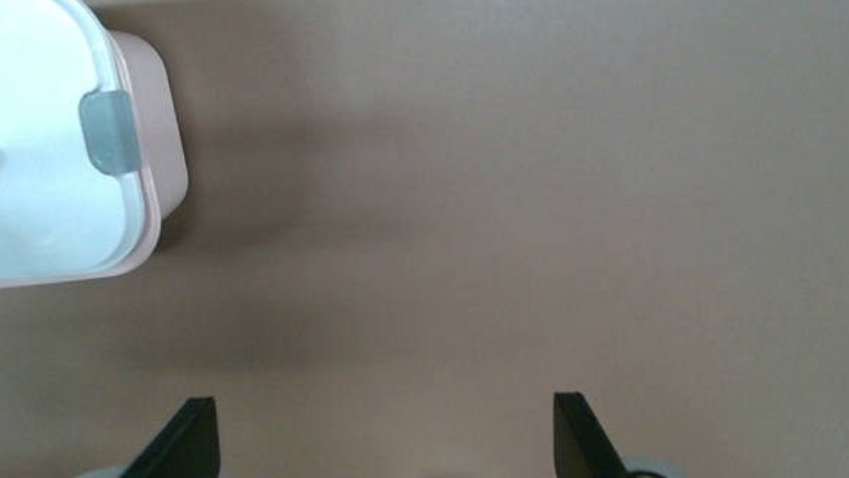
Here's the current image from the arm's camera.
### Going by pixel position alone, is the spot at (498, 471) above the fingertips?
No

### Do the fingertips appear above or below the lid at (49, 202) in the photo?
Below

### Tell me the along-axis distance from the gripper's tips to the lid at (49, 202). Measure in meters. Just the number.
0.324

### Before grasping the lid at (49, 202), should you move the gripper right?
No

